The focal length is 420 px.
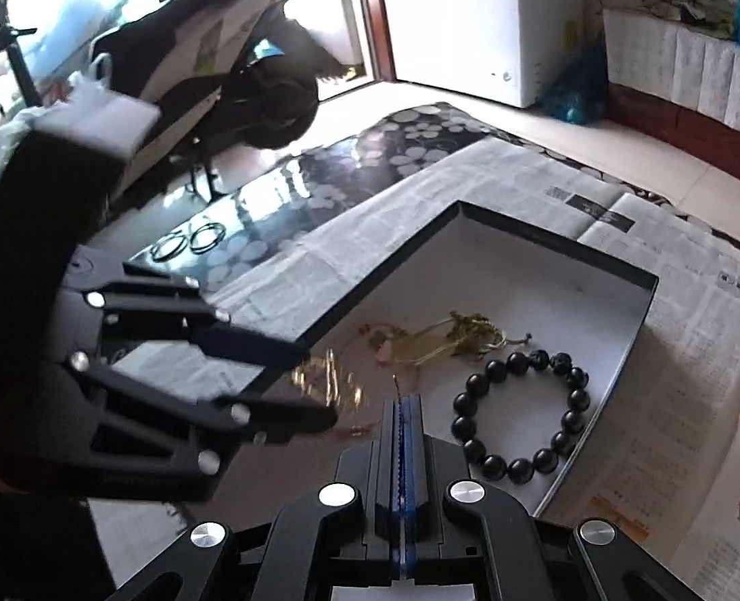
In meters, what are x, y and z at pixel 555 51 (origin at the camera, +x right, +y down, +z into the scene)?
(0.770, -1.080, 1.427)

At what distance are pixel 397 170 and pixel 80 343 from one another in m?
0.392

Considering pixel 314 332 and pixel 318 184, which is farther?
pixel 318 184

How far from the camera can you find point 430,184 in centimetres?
42.1

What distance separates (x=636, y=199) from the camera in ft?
1.138

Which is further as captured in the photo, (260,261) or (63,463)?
(260,261)

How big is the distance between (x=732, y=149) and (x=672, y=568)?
1.563 meters

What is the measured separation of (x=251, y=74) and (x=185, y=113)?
319 mm

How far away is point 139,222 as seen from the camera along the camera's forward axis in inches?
58.64

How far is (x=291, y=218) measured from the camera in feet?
1.399

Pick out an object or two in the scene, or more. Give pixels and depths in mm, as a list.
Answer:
- scooter (215, 32): 1002 mm

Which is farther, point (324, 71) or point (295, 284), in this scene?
point (324, 71)

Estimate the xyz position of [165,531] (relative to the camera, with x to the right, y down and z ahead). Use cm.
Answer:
(-13.4, 14.5, 21.4)

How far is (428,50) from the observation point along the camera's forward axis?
1.688m

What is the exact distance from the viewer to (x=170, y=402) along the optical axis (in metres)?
0.127

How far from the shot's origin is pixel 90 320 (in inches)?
5.33

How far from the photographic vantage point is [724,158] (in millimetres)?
1035

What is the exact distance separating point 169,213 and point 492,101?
1.452 meters
